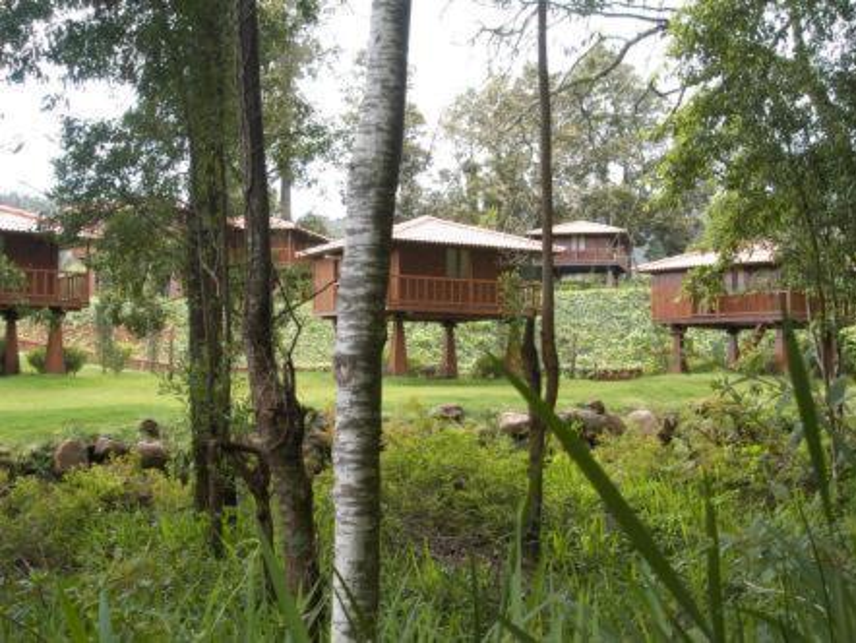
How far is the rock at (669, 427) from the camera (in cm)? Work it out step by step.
Edges: (672, 413), (663, 444)
True size ≈ 41.1 cm
Size in the image = √((672 − 663)² + (444 − 413)²) = 32 px
Focal length ≈ 1040 px
Distance from the camera = focal length × true size ÷ size in the image = 1040 × 41.1 ÷ 32 = 1335.8 cm
